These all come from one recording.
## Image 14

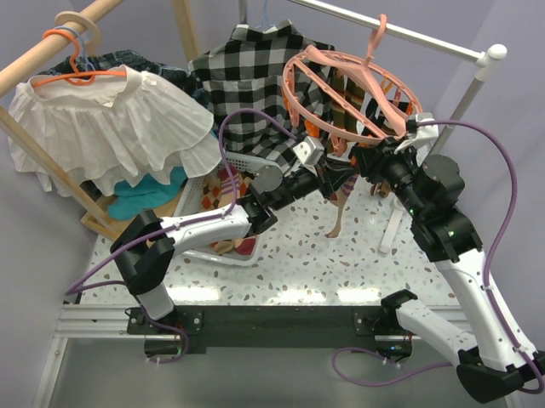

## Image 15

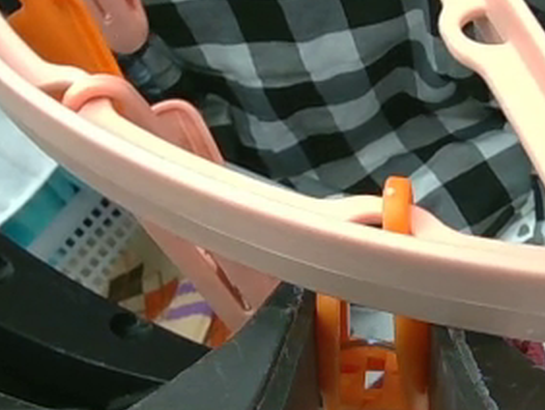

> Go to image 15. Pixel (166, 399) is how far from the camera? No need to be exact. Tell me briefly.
From the lens, pixel (166, 399) is about 88 millimetres away.
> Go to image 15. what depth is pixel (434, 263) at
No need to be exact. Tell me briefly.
The z-distance from the camera to pixel (434, 263) is 96 millimetres.
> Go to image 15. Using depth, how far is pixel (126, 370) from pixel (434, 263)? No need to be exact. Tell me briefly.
Straight-line distance, pixel (126, 370) to pixel (434, 263): 100 millimetres.
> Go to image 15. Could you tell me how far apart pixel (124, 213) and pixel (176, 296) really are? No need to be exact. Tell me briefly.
The segment joining pixel (124, 213) and pixel (176, 296) has a length of 86 millimetres.
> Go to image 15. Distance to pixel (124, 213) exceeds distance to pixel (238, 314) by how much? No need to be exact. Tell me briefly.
The extra depth of pixel (124, 213) over pixel (238, 314) is 490 millimetres.
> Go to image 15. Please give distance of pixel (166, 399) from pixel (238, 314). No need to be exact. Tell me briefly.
From pixel (166, 399) to pixel (238, 314) it is 89 millimetres.
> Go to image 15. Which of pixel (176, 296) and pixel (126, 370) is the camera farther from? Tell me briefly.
Of pixel (176, 296) and pixel (126, 370), the camera is farther from pixel (176, 296).
